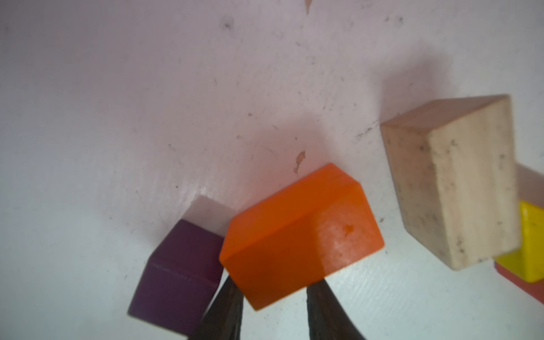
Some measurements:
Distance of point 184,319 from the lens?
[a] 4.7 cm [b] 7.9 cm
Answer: b
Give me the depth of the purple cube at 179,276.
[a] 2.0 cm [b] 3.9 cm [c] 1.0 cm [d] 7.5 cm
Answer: d
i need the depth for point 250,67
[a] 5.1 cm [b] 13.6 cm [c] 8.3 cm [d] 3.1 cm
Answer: c
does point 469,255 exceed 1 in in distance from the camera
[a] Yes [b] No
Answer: a
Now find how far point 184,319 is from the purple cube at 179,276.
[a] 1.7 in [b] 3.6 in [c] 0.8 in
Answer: c
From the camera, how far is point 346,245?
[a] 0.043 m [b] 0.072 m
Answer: b
